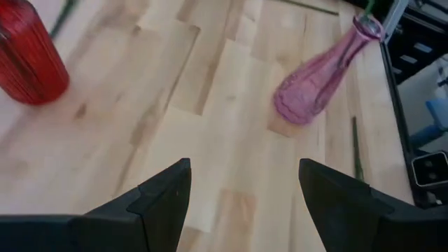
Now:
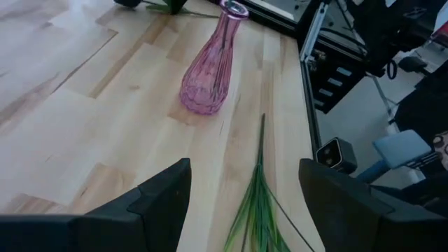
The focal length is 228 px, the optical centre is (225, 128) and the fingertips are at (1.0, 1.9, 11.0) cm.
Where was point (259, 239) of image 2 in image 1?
out of view
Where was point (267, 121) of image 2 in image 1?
[358, 125]
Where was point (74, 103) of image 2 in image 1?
[185, 122]
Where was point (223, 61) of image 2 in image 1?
[335, 76]
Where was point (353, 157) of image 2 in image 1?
out of view
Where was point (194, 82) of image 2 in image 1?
[295, 92]
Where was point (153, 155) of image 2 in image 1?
[264, 174]
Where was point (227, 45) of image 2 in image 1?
[344, 62]
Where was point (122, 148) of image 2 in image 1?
[237, 169]
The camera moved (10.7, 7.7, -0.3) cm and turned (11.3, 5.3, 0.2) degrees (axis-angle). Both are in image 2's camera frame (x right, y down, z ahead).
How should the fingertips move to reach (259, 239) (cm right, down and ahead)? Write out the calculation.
In image 1: out of view, so can't triangulate
Depth: about 24.1 cm
Right of the camera: about 3.6 cm
Down from the camera: about 11.9 cm
From the fingertips = (right, down, depth) - fingertips = (3.6, 11.9, 24.1) - (1.0, 1.9, 11.0) = (2.6, 10.0, 13.1) cm
Between the fingers? no
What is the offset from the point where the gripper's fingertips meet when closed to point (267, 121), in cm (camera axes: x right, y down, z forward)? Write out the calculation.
In image 1: (358, 125)
Lens distortion: small
With the camera's turn undone = (358, 125) rotated by (-11.3, -5.3, -0.2) degrees = (333, 169)
Shift in x = 333 - 267 = 66 px
Pixels from centre = 333 - 225 = 108 px
Depth = (focal length * move right - pixels from centre * move ahead) / shift = (228 * 10.7 - 108 * (-0.3)) / 66 = (2439.6 - (-32.4)) / 66 = 2472 / 66 = 37.5 cm
Right of the camera = (x - centre x) * depth / focal length = (267 - 225) * 37.5 / 228 = 6.9 cm
Down from the camera = (y - centre y) * depth / focal length = (121 - 128) * 37.5 / 228 = -1.2 cm
From the fingertips = (right, down, depth) - fingertips = (6.9, -1.2, 37.5) - (1.0, 1.9, 11.0) = (5.9, -3.1, 26.5) cm
Between the fingers? no
